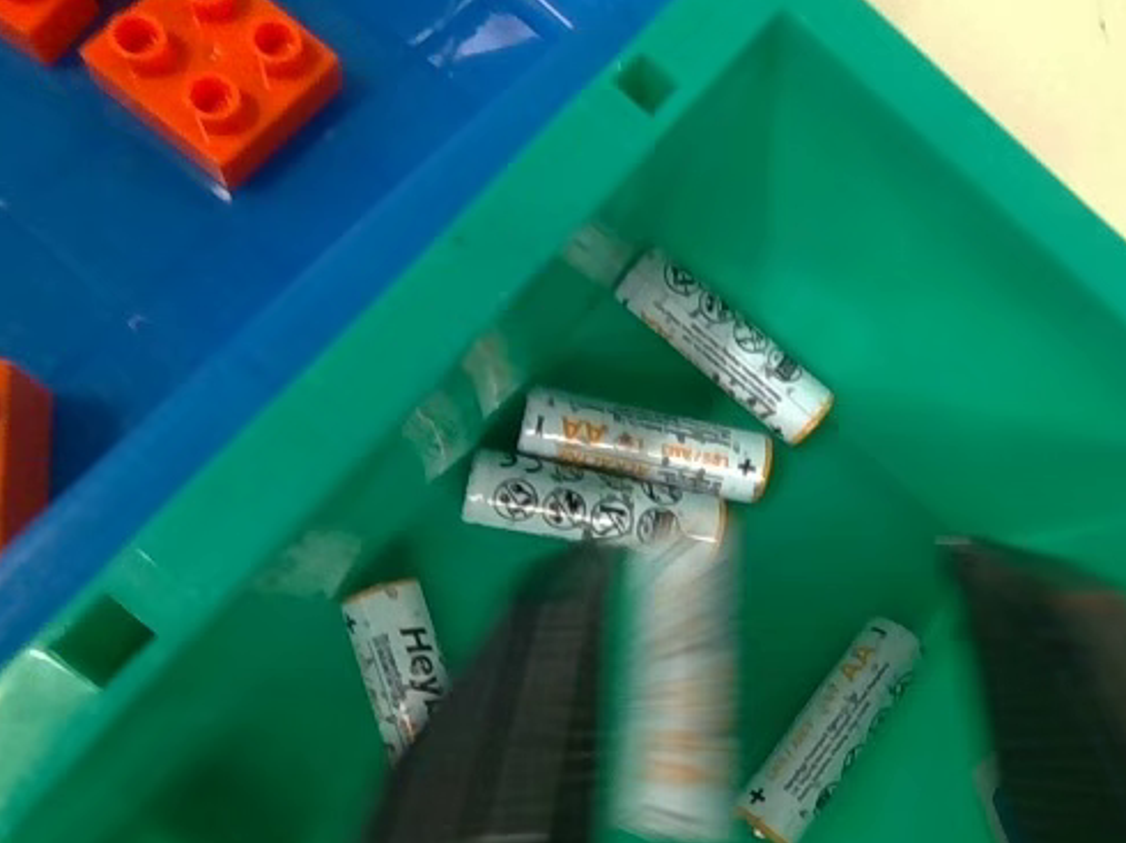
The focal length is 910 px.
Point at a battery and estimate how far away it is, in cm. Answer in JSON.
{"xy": [734, 354], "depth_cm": 18.3}
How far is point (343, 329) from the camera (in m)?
0.10
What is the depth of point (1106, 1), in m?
0.24
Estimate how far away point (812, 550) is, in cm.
19.3
